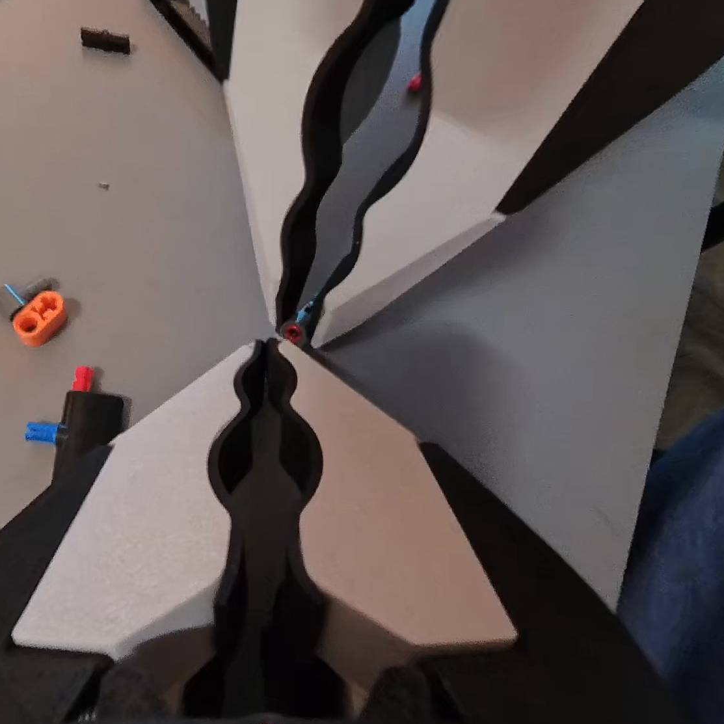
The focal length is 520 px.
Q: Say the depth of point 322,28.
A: around 98 millimetres
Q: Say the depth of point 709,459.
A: around 208 millimetres
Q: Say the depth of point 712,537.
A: around 184 millimetres
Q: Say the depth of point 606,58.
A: around 90 millimetres
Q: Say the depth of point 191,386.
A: around 106 millimetres
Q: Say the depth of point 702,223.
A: around 262 millimetres
